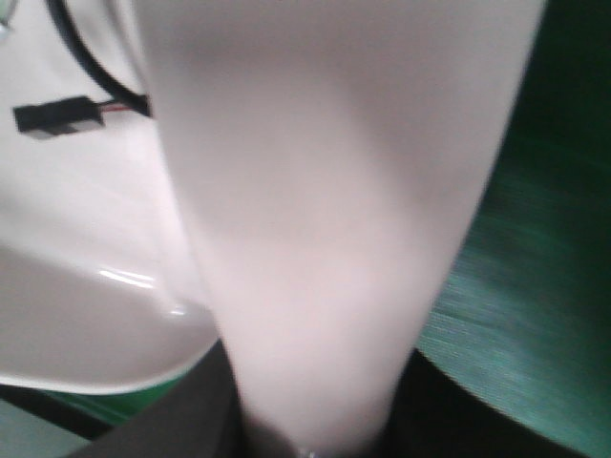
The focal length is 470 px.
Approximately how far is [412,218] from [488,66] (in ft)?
0.103

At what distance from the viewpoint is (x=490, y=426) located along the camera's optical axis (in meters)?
0.065

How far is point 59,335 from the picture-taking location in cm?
17.2

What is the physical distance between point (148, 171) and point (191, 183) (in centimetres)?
9.4

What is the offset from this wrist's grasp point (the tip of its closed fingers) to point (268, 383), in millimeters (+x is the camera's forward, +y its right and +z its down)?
(-43, -6, -2)

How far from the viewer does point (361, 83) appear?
0.063 m

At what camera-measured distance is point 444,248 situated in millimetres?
77

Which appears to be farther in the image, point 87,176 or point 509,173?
point 87,176

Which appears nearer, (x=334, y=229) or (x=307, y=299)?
(x=334, y=229)

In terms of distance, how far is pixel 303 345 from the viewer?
4.44 inches

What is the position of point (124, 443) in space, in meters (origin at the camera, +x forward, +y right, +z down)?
(0.065, -0.025, 0.031)

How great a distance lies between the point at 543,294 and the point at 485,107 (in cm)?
6.7

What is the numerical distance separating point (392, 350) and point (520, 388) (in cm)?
9.6

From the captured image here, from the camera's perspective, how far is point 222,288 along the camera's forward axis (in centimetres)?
7.1

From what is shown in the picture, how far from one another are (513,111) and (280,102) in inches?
3.28

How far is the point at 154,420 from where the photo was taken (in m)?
0.071

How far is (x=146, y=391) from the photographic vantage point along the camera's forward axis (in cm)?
22.5

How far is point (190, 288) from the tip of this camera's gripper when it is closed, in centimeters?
6.3

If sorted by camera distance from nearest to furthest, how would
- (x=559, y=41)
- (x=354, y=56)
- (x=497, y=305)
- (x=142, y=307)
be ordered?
1. (x=354, y=56)
2. (x=559, y=41)
3. (x=497, y=305)
4. (x=142, y=307)

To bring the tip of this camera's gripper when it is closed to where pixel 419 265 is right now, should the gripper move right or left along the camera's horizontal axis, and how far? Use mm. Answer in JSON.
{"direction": "right", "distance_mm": 17}

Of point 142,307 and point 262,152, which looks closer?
point 262,152

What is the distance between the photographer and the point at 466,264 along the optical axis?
13.3 cm

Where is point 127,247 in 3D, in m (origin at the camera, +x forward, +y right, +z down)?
(0.155, -0.059, 0.011)

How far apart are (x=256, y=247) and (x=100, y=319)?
0.427 feet

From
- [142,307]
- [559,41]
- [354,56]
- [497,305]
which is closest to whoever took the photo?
[354,56]

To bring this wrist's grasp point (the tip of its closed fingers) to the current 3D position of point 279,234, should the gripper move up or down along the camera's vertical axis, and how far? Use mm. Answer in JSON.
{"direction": "up", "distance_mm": 27}

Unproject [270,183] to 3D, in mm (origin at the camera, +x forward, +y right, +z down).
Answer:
(65, -5, -4)
